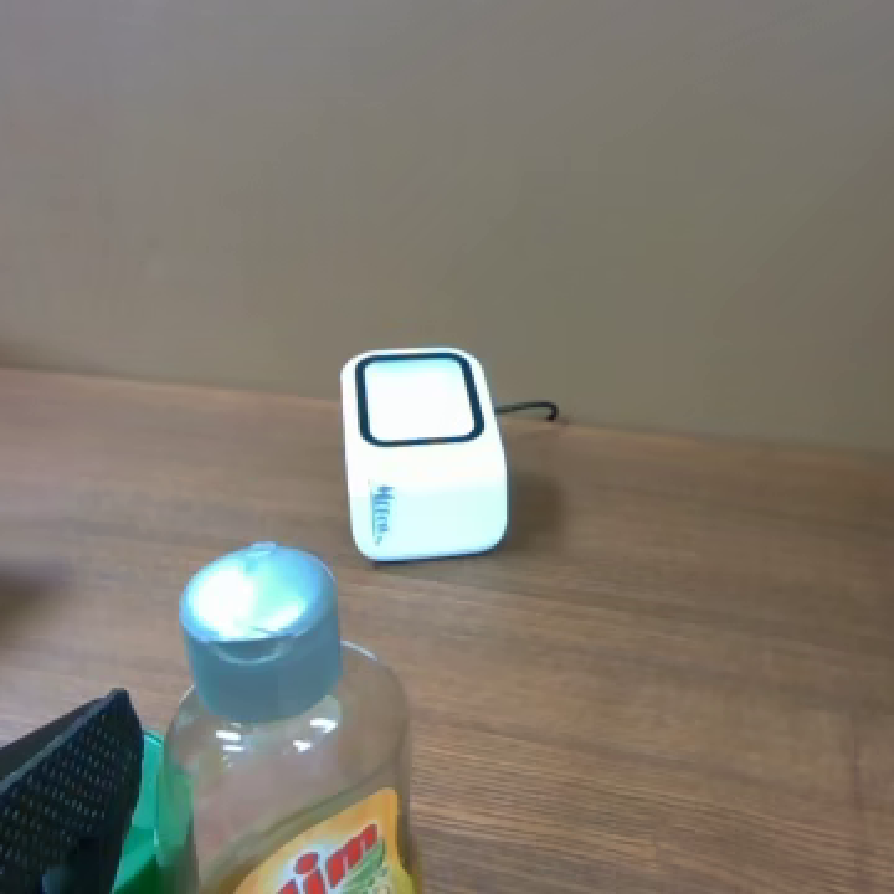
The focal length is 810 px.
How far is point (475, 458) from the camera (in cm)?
46.6
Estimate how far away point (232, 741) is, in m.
0.17
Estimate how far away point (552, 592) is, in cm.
44.6
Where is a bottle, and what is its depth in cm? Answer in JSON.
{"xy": [284, 753], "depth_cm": 16.9}
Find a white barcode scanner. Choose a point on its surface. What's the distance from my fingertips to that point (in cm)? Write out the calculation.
Where the fingertips would meet: pixel (526, 741), depth ≈ 9.5 cm
White barcode scanner: pixel (423, 445), depth ≈ 46.4 cm
Forward = object depth − fingertip depth = 46.4 − 9.5 = 36.9 cm
Right of the fingertips ≈ -6.0 cm
Down from the fingertips ≈ -3.4 cm
Straight-line distance = √(forward² + right² + down²) = √(36.9² + (-6.0)² + (-3.4)²) = 37.5 cm
